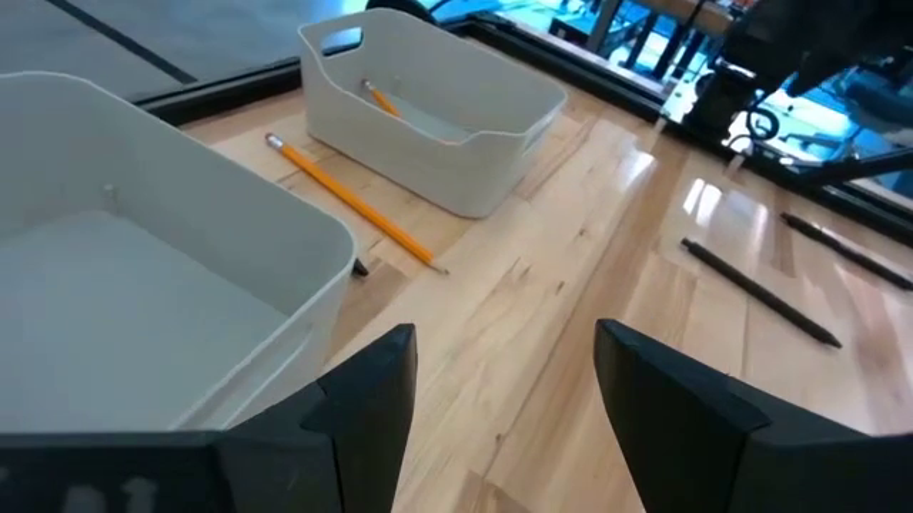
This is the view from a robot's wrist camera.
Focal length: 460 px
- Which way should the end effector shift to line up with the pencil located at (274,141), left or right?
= left
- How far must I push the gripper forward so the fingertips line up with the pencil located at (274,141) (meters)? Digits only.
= 0.277
